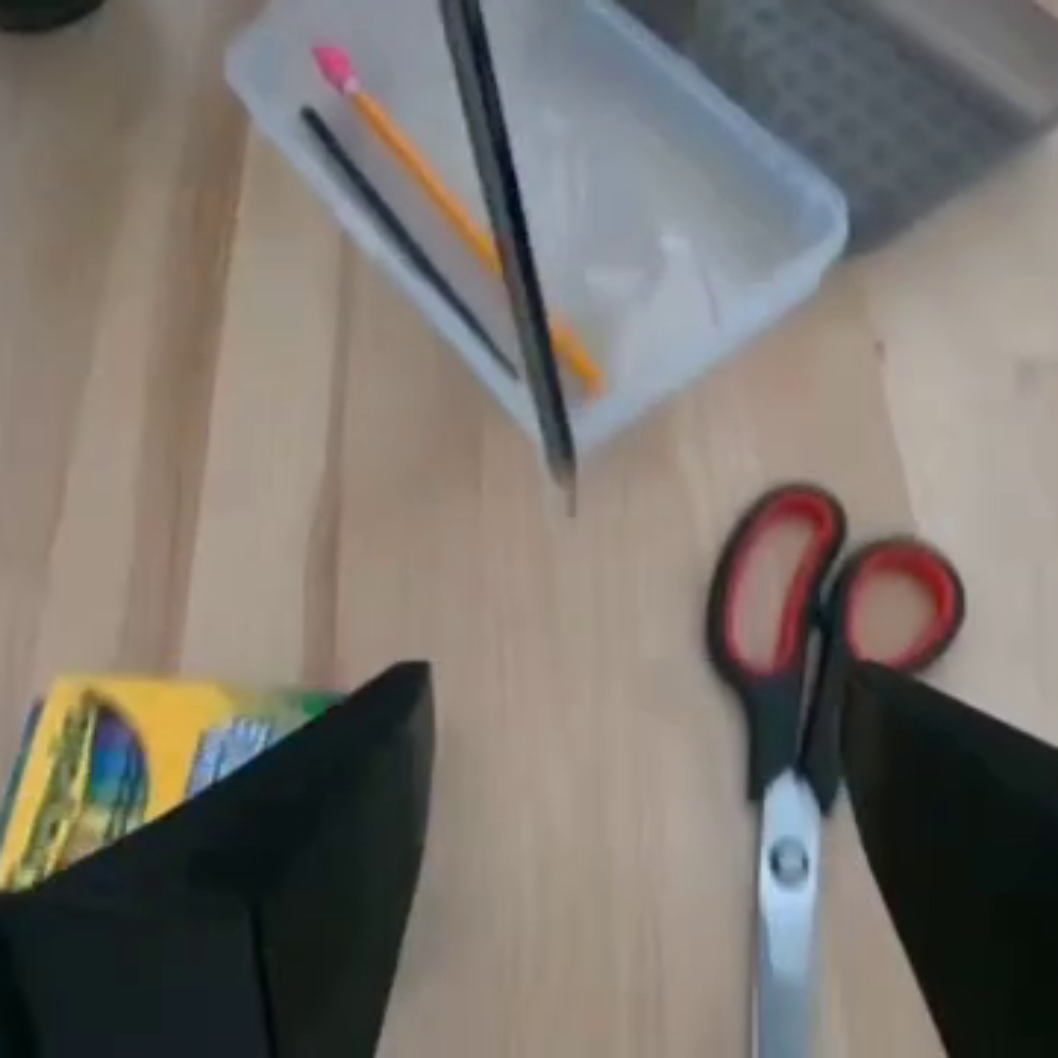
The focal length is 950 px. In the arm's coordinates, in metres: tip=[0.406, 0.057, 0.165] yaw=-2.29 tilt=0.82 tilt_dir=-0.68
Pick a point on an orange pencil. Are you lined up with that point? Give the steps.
Orange pencil: at (333, 60)
Where the gripper would land if lowered vertically: (607, 877)
Offset right in the image ≈ -0.101 m
Offset up in the image ≈ 0.304 m
Image right, in the arm's axes = (cos(yaw), sin(yaw)) = (cos(-2.29), sin(-2.29)) = (-0.659, -0.752)
Image up, in the arm's axes = (-sin(yaw), cos(yaw)) = (0.752, -0.659)
Move = offset right · image right + offset up · image up = -0.101 · (-0.659, -0.752) + 0.304 · (0.752, -0.659) = (0.295, -0.124) m
New position = tip + move = (0.406, 0.057) + (0.295, -0.124) = (0.701, -0.067) m
Length of the move = √(0.295² + (-0.124)²) = 0.320 m
Lined up (within 0.02 m)? 0.320 ≥ 0.02, so no
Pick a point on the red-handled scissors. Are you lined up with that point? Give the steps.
Red-handled scissors: at (789, 689)
Where the gripper would land if lowered vertically: (607, 877)
Offset right in the image ≈ 0.054 m
Offset up in the image ≈ 0.052 m
Image right, in the arm's axes = (cos(yaw), sin(yaw)) = (cos(-2.29), sin(-2.29)) = (-0.659, -0.752)
Image up, in the arm's axes = (-sin(yaw), cos(yaw)) = (0.752, -0.659)
Move = offset right · image right + offset up · image up = 0.054 · (-0.659, -0.752) + 0.052 · (0.752, -0.659) = (0.004, -0.075) m
New position = tip + move = (0.406, 0.057) + (0.004, -0.075) = (0.410, -0.018) m
Length of the move = √(0.004² + (-0.075)²) = 0.075 m
Lined up (within 0.02 m)? 0.075 ≥ 0.02, so no
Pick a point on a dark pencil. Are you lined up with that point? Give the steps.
Dark pencil: at (312, 119)
Where the gripper would land if lowered vertically: (607, 877)
Offset right in the image ≈ -0.110 m
Offset up in the image ≈ 0.285 m
Image right, in the arm's axes = (cos(yaw), sin(yaw)) = (cos(-2.29), sin(-2.29)) = (-0.659, -0.752)
Image up, in the arm's axes = (-sin(yaw), cos(yaw)) = (0.752, -0.659)
Move = offset right · image right + offset up · image up = -0.110 · (-0.659, -0.752) + 0.285 · (0.752, -0.659) = (0.287, -0.105) m
New position = tip + move = (0.406, 0.057) + (0.287, -0.105) = (0.693, -0.048) m
Length of the move = √(0.287² + (-0.105)²) = 0.306 m
Lined up (within 0.02 m)? 0.306 ≥ 0.02, so no
